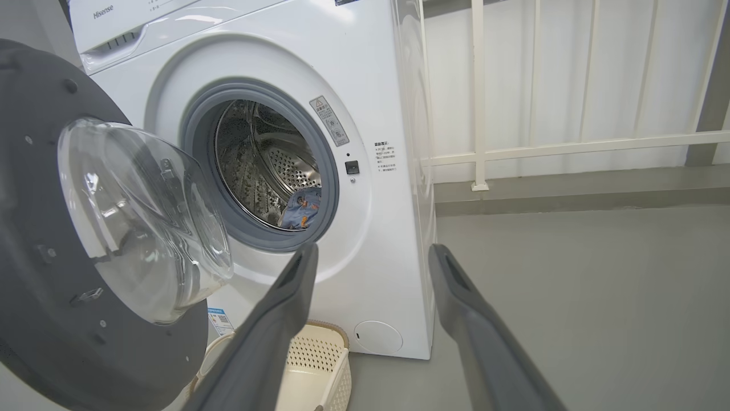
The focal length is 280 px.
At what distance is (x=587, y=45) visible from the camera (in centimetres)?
94.8

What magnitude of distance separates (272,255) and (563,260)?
79.6 cm

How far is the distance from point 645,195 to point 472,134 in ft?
2.11

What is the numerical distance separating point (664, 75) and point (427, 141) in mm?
962

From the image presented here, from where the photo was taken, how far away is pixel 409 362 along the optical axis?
1.909 ft

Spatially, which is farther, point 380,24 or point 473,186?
point 473,186

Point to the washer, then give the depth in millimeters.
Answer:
(388,113), 387 millimeters

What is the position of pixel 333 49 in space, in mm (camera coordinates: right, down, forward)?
(-44, -208, 372)

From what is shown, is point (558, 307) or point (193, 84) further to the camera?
point (558, 307)

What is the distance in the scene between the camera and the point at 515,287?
0.73 m

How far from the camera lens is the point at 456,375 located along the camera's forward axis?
53.2 cm

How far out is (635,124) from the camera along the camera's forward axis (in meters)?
0.99

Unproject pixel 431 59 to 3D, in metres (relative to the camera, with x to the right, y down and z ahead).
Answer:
(0.256, -0.567, 1.081)

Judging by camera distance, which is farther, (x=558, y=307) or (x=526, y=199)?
(x=526, y=199)

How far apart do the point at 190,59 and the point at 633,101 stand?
1377mm

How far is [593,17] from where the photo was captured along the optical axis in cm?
89.5

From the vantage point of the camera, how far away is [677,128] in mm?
968

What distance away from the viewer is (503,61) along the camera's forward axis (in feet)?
3.41
